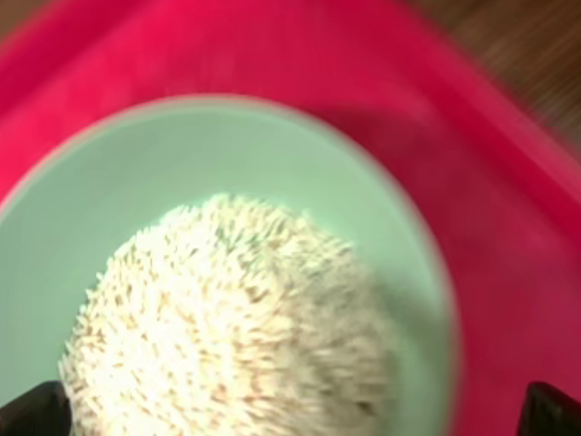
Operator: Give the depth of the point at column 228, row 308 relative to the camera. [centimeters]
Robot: 15.8 cm.
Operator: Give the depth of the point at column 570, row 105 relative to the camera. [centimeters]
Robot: 16.8 cm.
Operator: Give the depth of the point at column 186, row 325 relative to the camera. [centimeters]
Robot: 15.7 cm.
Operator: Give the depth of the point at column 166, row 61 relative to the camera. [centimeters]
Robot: 19.7 cm.
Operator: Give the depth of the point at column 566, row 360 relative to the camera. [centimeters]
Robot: 14.9 cm.
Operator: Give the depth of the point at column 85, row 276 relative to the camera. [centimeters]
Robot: 16.5 cm.
